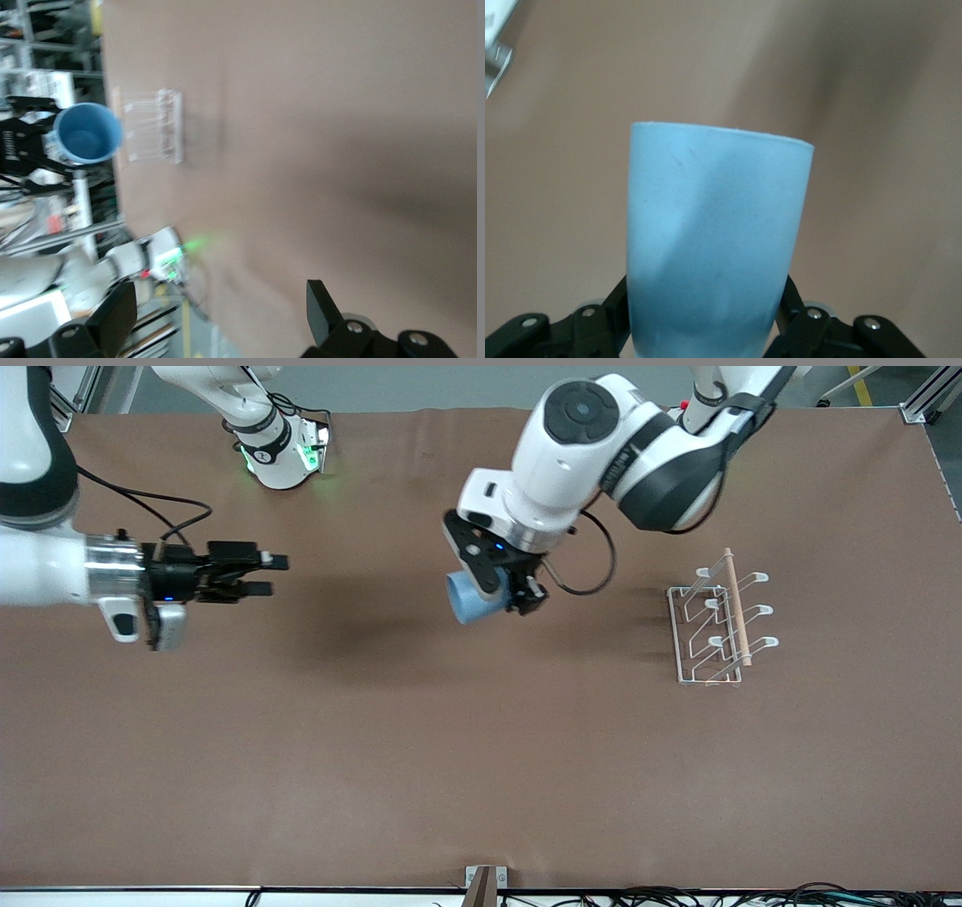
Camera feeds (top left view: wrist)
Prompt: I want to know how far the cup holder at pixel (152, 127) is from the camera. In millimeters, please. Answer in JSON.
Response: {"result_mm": 1138}

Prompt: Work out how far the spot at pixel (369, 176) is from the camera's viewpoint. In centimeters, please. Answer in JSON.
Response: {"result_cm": 49.4}

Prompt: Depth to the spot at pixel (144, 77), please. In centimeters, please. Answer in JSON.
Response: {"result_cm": 114.2}

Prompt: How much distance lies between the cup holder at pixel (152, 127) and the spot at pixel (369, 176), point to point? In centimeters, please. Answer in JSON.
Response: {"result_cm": 88.3}

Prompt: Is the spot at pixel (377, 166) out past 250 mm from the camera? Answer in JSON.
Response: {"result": true}

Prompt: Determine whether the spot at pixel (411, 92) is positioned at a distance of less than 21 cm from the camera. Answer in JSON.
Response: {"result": false}

